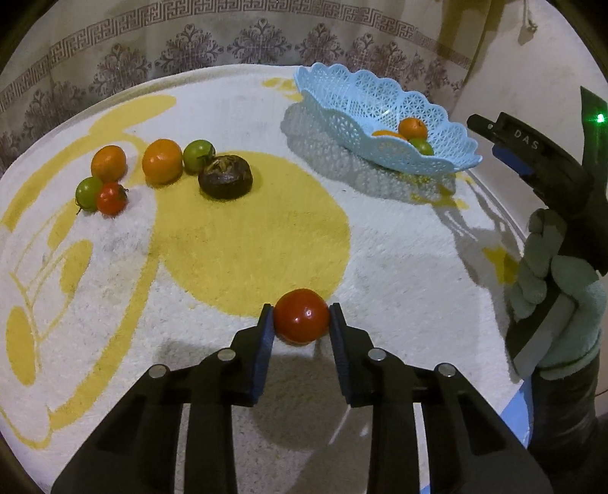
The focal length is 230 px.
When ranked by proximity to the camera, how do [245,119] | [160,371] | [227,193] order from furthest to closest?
[245,119]
[227,193]
[160,371]

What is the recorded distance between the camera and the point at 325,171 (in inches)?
7.59

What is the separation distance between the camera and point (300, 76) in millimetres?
190

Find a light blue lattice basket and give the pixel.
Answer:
(384, 125)

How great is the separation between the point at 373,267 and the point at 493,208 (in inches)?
8.46

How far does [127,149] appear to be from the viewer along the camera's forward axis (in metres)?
0.18

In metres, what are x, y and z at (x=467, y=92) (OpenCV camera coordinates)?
(0.654, -0.619, 0.580)

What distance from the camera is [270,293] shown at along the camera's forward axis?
134 millimetres

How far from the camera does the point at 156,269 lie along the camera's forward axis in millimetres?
130

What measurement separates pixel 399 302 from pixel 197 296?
4.90 inches

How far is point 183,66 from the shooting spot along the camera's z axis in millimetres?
322

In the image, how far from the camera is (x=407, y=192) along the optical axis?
0.19m

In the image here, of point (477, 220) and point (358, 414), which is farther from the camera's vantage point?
point (477, 220)

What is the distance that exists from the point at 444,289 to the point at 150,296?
19.7 centimetres

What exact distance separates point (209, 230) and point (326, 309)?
0.09 metres

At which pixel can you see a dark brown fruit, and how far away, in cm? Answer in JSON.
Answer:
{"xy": [225, 176], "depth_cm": 15.5}

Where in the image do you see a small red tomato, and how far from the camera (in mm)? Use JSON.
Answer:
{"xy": [111, 198], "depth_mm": 134}

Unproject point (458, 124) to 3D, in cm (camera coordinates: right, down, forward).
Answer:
(19.9, -15.9, 21.4)

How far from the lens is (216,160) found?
0.15 m

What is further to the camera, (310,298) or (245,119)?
(245,119)
